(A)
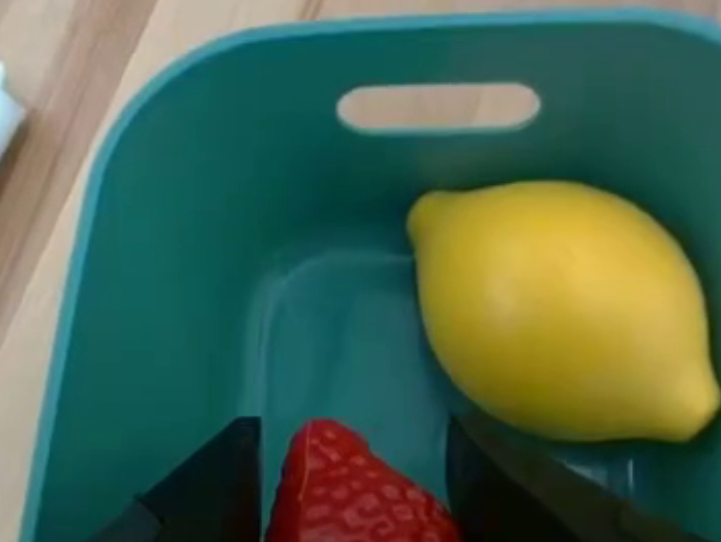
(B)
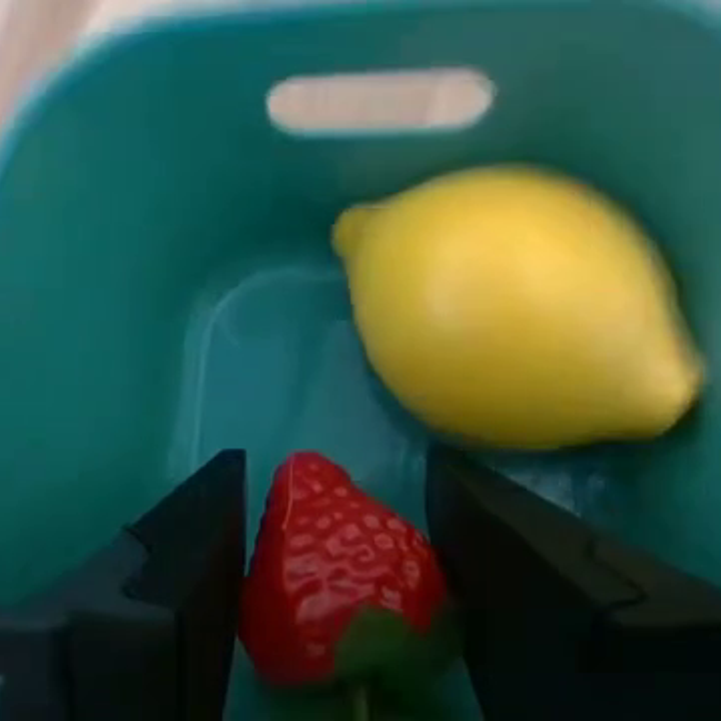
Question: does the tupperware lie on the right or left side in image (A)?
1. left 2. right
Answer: 1

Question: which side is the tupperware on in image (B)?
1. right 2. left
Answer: 2

